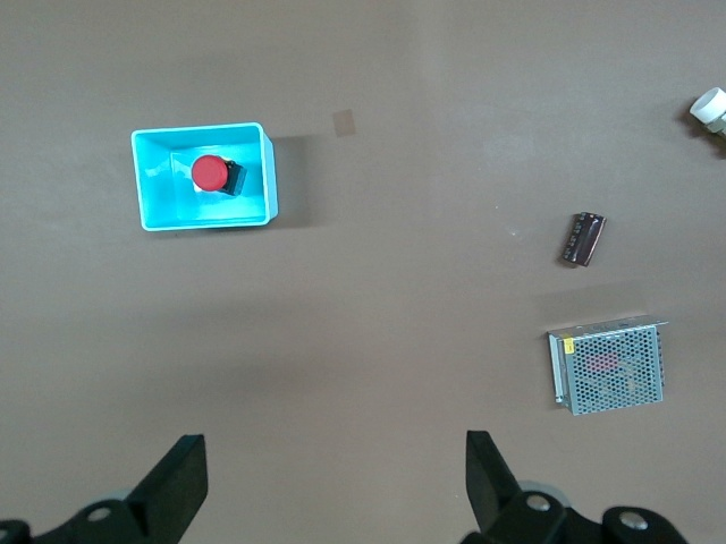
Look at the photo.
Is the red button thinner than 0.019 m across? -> No
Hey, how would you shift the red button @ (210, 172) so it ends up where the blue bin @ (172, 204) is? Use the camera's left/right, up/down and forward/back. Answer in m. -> Left by 0.073 m, down by 0.021 m and forward by 0.075 m
